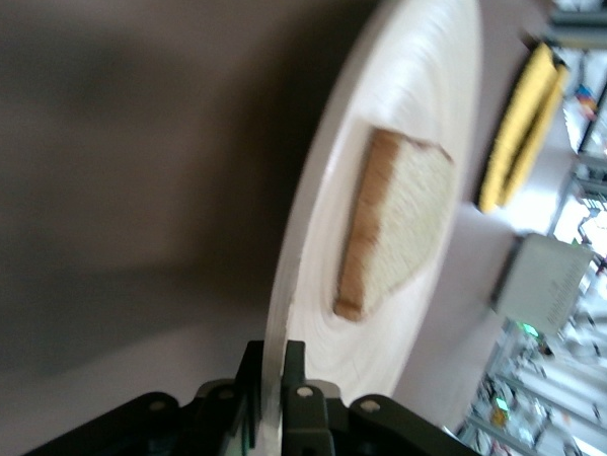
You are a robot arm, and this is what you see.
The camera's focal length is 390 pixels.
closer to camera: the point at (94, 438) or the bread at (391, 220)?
the point at (94, 438)
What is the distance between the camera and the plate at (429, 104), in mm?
247 millimeters
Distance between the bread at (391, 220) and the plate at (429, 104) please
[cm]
8.3 centimeters
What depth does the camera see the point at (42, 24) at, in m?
0.116 meters
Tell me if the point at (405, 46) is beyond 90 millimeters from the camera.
yes
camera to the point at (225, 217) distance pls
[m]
0.198 meters
